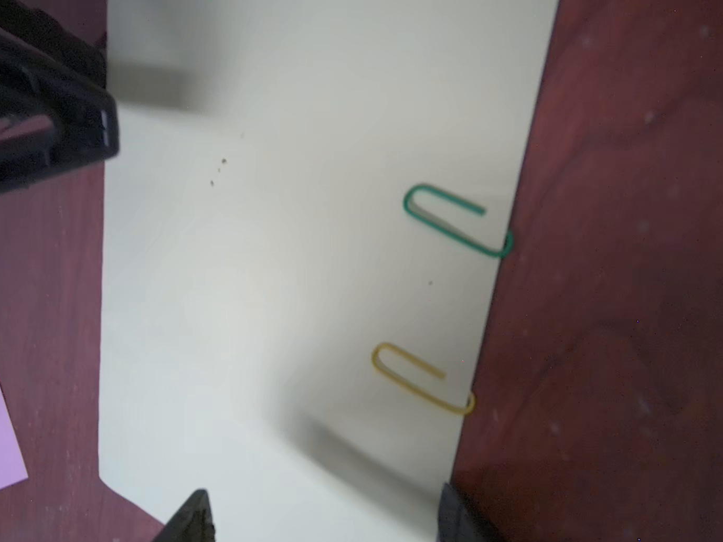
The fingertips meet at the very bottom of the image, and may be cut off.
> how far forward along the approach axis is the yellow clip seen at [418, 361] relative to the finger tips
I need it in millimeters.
approx. 17 mm
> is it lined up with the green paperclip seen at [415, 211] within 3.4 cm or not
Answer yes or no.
no
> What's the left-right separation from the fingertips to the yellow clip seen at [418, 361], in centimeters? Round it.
right 2 cm
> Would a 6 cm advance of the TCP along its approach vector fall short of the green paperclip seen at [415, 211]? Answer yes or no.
no
